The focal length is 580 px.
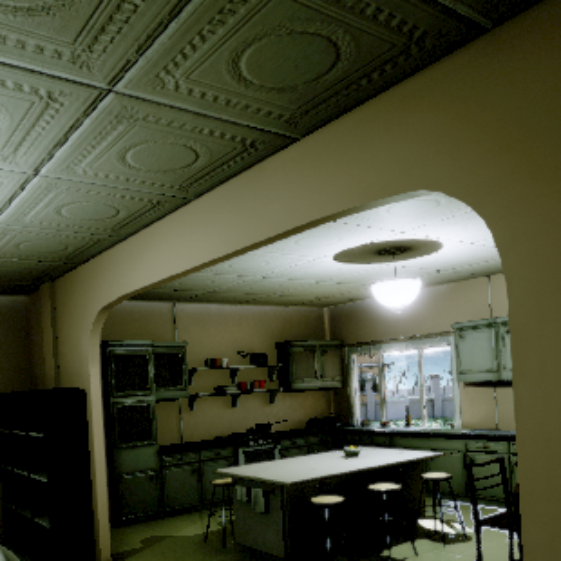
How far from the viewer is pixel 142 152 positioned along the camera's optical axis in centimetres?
302

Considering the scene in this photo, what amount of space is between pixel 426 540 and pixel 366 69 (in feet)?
14.9

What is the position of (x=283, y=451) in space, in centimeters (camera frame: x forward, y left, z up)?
(808, -3, -249)

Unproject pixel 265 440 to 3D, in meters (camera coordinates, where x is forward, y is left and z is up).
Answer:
(7.83, 0.22, -2.26)

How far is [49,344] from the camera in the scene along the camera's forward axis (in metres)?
5.86

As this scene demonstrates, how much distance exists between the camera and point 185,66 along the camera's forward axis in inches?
90.7

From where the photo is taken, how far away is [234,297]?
26.0 feet

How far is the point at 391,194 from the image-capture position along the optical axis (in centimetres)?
258

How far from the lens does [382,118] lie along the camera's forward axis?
8.72ft

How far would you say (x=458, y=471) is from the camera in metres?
7.04

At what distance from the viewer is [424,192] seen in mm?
2511

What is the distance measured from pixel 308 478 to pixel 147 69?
345 cm

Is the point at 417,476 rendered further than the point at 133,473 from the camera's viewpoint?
No

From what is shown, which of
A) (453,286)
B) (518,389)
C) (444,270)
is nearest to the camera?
(518,389)

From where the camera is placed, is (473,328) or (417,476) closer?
(417,476)

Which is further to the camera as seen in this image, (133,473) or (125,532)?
(133,473)

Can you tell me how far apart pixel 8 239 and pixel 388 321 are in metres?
5.86

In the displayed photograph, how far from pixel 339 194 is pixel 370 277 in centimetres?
443

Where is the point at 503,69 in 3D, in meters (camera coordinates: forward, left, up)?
(2.25, -0.76, 0.70)

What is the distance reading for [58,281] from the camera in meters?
5.81

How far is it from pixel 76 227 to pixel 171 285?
99.9 inches

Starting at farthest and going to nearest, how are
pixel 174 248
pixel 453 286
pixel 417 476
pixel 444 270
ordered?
pixel 453 286 > pixel 444 270 > pixel 417 476 > pixel 174 248

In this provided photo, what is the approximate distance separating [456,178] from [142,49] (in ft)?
4.04
